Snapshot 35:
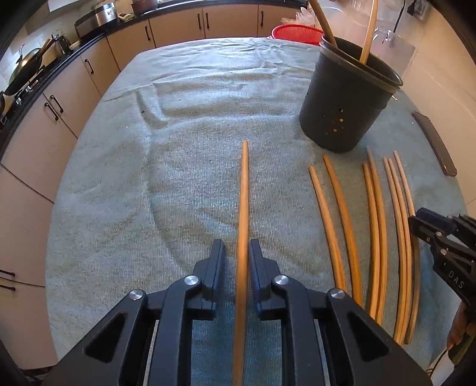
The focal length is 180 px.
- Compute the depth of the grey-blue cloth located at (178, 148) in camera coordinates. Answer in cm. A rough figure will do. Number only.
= 17
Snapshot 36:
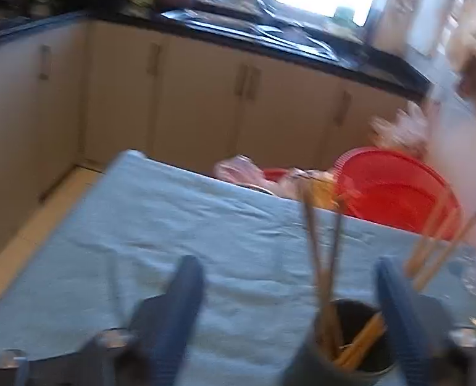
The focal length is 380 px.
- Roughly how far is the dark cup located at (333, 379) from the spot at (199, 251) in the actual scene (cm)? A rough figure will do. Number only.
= 25
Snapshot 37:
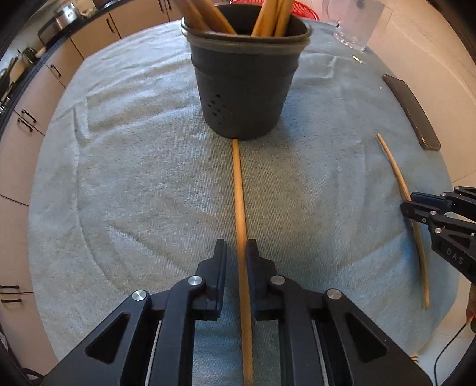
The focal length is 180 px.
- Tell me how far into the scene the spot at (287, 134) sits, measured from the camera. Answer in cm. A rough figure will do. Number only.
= 16
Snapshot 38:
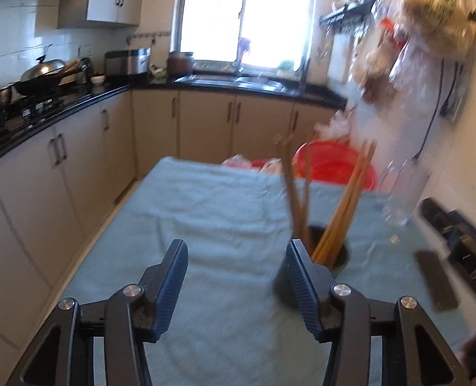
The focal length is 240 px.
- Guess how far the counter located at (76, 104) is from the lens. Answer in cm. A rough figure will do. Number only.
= 90
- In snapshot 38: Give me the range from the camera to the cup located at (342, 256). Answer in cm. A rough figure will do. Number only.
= 27
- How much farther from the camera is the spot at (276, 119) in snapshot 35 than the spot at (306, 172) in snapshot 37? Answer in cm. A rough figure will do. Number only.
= 3
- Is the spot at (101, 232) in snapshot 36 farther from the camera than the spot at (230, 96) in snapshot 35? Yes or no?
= Yes.
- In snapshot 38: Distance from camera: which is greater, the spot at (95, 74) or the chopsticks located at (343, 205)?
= spot at (95, 74)
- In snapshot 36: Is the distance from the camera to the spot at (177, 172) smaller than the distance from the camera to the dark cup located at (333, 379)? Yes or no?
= No.
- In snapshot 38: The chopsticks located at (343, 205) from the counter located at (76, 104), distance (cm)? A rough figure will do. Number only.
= 121
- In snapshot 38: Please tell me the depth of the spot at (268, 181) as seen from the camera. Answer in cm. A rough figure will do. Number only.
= 58
